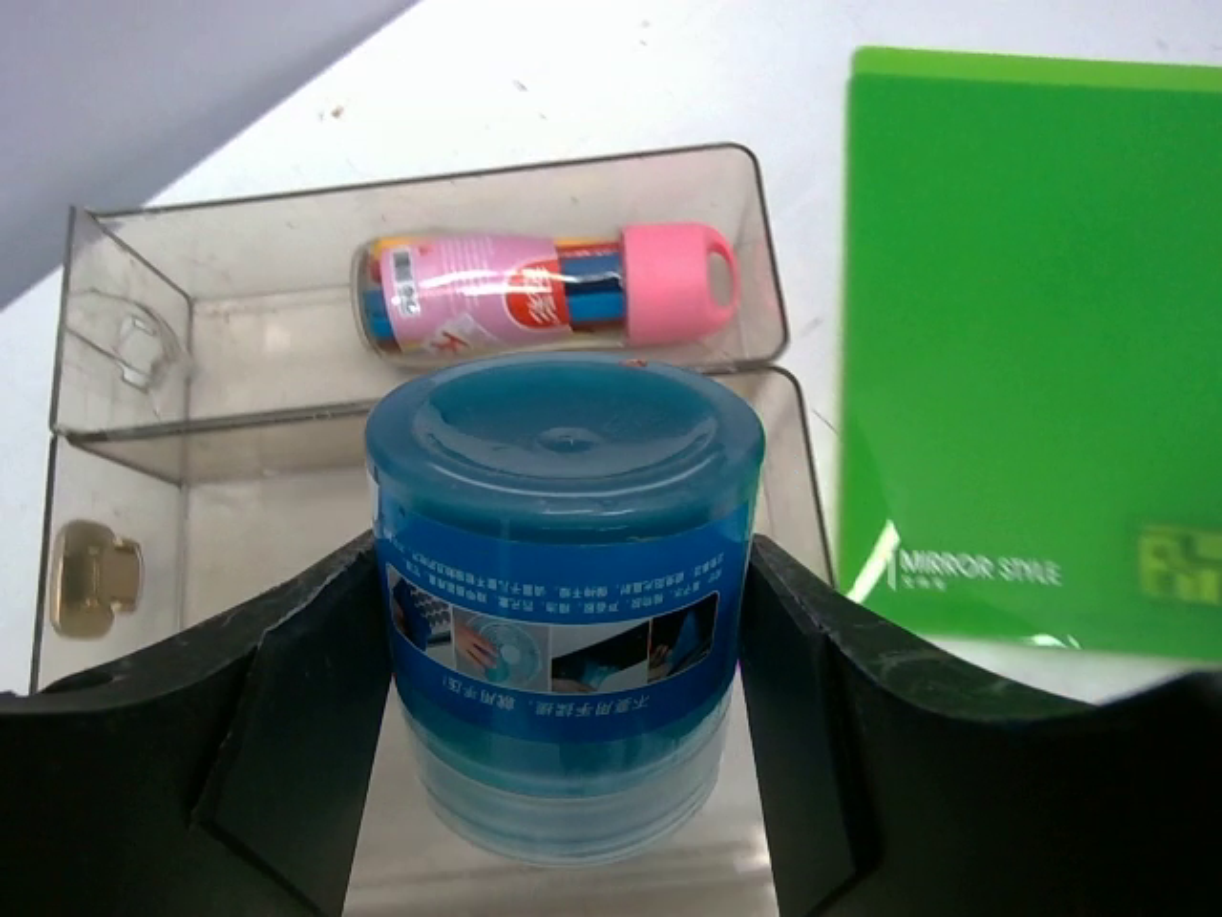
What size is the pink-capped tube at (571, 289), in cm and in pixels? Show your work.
Actual size ≈ 13.3 cm
Opposite edges: (356, 301), (739, 281)
Size in pixels = √((739 − 356)² + (301 − 281)²) = 384 px
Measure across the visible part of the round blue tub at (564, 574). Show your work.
Actual size ≈ 8.7 cm
Opposite edges: (566, 356), (566, 862)
Size in pixels = 862 − 356 = 506 px
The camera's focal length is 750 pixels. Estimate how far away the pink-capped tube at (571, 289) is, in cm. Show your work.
Depth = focal length × actual size ÷ size in pixels = 750 × 13.3 ÷ 384 = 26.0 cm
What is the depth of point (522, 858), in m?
0.120
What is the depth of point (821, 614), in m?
0.099
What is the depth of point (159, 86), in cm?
29.7
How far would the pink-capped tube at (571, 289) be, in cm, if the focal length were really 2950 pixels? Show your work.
Depth = focal length × actual size ÷ size in pixels = 2950 × 13.3 ÷ 384 = 102.2 cm
